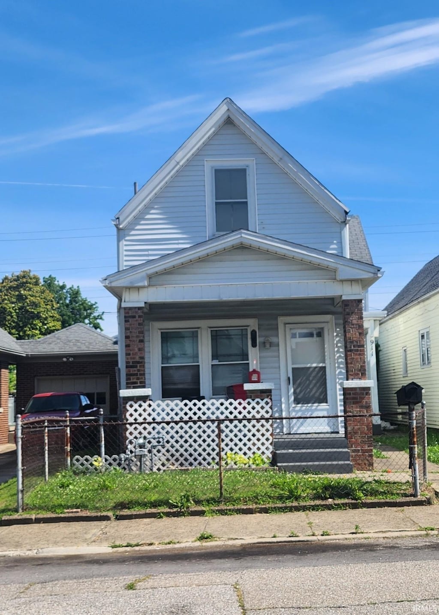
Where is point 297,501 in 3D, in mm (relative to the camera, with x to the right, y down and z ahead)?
(1119, 2777, 9664)

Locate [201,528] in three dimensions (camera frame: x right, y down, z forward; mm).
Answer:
(-228, 2834, 8656)

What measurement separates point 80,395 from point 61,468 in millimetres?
6814

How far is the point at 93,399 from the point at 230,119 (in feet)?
43.4

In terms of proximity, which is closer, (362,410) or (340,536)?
(340,536)

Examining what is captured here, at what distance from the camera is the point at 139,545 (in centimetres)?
802

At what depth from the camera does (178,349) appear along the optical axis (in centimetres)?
1487

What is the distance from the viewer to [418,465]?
432 inches

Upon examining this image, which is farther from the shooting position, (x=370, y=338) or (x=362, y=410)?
(x=370, y=338)

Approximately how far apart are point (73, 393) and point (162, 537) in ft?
36.4

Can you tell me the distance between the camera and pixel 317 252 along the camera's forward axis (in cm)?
1298

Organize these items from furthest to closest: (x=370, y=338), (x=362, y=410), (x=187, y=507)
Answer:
(x=370, y=338) → (x=362, y=410) → (x=187, y=507)

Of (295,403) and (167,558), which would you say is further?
(295,403)

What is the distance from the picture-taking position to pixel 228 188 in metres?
15.6

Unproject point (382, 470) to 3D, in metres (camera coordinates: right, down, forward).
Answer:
(2.96, 2.96, 12.28)

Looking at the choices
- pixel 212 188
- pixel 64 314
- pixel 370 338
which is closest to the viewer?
pixel 212 188

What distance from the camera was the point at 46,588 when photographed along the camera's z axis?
6.34 meters

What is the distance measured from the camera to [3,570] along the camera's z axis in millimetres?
7223

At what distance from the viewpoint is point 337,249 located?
15.2 meters

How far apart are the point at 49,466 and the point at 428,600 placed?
8395 millimetres

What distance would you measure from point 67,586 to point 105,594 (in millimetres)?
555

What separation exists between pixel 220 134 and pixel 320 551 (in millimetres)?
10757

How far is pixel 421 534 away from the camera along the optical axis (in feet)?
26.2
